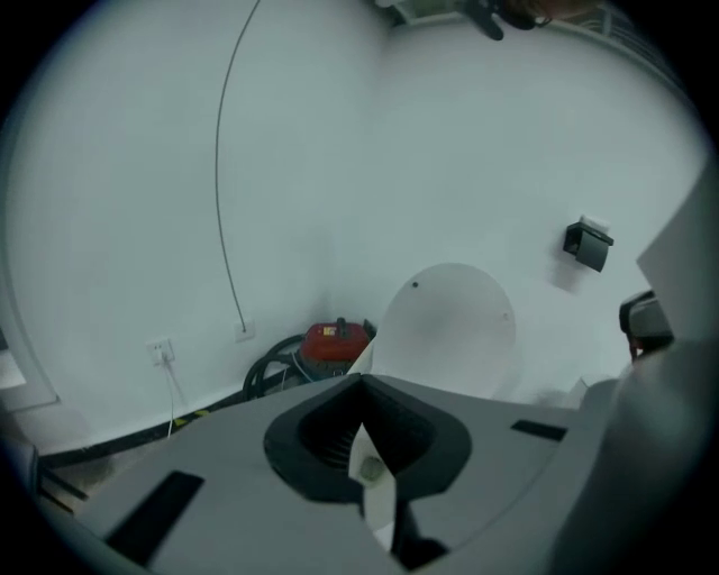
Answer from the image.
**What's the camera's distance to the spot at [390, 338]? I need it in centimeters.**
50.7 cm

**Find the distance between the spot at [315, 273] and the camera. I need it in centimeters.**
89.9 cm

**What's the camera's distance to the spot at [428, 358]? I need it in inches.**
18.3 in

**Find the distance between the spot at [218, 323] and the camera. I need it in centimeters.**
54.8 cm

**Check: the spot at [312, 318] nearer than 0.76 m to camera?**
no

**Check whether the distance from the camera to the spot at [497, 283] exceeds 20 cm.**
yes

